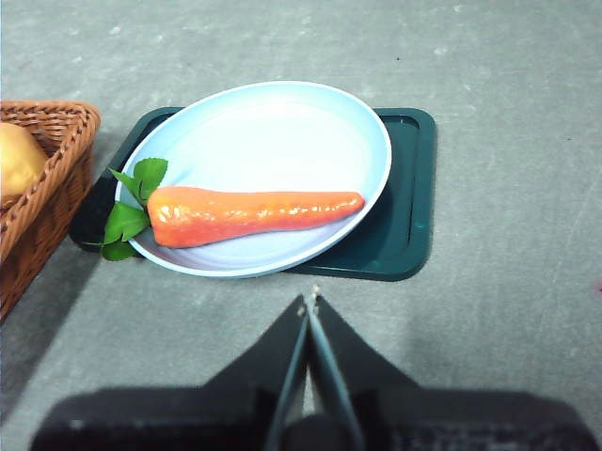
* **proximity winner pixel <38, 206> vs pixel <256, 101>:** Pixel <38, 206>
* **proximity winner the smooth blue plate @ <283, 132> vs pixel <340, 278>:** Pixel <340, 278>
* **proximity winner pixel <232, 130> vs pixel <569, 348>:** Pixel <569, 348>
* **distance between pixel <256, 101> and the smooth blue plate @ <283, 132>:** 1.5 in
* **spatial distance pixel <38, 206> to pixel <66, 148>:** 2.0 in
* **distance from camera to pixel <66, 148>:** 11.7 in
